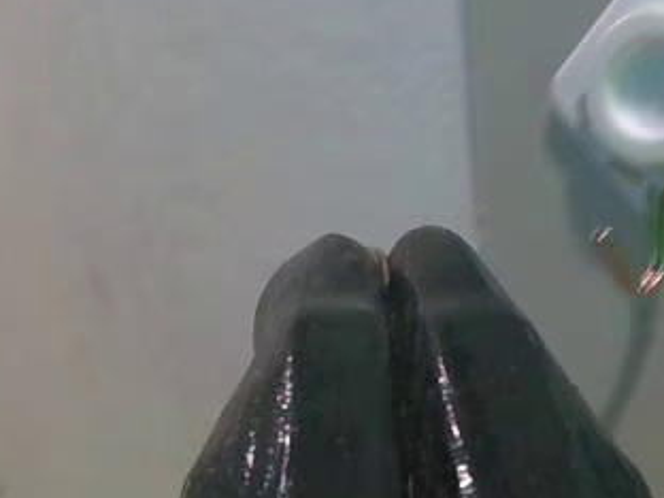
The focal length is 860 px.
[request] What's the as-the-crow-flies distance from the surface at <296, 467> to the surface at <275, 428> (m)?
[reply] 0.004 meters
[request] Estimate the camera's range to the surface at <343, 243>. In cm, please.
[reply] 9.5 centimeters
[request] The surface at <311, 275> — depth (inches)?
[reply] 3.3 inches
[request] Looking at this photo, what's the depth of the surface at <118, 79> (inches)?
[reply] 13.5 inches
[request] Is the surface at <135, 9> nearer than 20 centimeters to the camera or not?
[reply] No
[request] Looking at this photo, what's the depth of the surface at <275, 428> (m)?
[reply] 0.064 meters
